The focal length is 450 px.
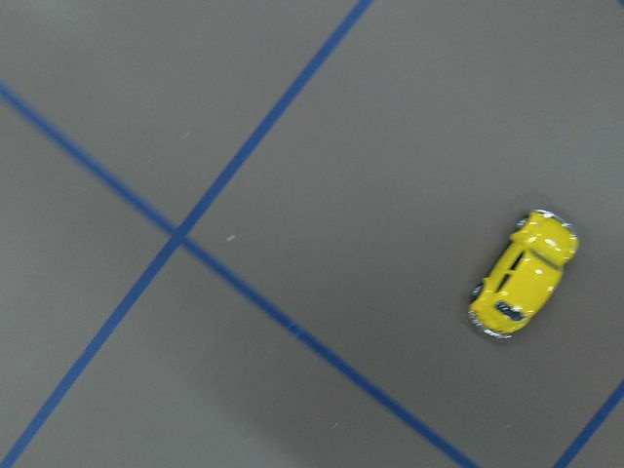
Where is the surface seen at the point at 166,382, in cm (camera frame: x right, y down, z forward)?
(-12.9, 13.0, 40.0)

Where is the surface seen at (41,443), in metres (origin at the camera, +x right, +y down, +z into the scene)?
(-0.242, 0.185, 0.402)

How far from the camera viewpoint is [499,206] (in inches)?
15.59

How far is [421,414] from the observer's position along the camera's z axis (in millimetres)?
403

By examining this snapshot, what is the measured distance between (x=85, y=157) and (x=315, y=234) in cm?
21.0

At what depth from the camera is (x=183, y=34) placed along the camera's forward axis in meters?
0.388

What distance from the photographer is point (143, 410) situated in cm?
40.1

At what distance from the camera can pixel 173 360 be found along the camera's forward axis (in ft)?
1.311

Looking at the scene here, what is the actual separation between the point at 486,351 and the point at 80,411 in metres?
0.364

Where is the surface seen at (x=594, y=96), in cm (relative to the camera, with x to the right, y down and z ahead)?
(24.5, -12.2, 39.2)

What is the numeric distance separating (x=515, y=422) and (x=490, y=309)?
0.373 feet

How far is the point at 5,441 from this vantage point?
401 mm

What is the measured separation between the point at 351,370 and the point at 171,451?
0.578 feet

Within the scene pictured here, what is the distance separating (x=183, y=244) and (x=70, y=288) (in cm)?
10.7

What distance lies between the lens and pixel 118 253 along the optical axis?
396mm

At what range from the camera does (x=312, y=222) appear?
0.397 m

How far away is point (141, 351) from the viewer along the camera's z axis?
39.9 centimetres

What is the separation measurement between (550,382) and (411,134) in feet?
0.830
